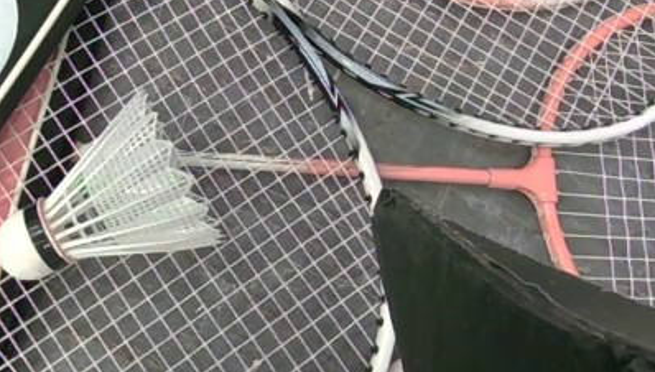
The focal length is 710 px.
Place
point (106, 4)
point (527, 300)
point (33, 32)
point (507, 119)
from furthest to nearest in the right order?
point (507, 119), point (106, 4), point (33, 32), point (527, 300)

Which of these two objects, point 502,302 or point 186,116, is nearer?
point 502,302

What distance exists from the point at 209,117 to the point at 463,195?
121 millimetres

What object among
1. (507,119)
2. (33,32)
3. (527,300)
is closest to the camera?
(527,300)

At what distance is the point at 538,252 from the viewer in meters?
0.348

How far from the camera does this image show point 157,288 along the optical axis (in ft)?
0.957

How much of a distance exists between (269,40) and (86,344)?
154 millimetres

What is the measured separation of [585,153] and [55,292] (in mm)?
247

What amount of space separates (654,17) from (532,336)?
1.083 feet

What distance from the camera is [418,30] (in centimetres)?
34.8

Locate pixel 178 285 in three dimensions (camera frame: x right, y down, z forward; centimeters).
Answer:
(-6.2, 4.2, 29.5)

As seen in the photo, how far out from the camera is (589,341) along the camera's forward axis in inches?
3.23

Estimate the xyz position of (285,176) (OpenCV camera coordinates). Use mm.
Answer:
(-19, -4, 313)

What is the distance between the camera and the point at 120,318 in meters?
0.285

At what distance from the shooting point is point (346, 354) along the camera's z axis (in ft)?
1.008

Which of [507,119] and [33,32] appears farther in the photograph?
[507,119]

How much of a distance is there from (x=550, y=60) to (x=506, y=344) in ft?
0.949

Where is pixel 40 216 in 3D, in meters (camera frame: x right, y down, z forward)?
(-0.102, 0.012, 0.241)

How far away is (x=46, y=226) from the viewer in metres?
0.241

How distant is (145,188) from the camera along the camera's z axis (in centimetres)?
23.8

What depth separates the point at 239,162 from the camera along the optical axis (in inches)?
12.20

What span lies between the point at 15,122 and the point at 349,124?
14.3cm

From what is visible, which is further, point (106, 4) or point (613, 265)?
point (613, 265)
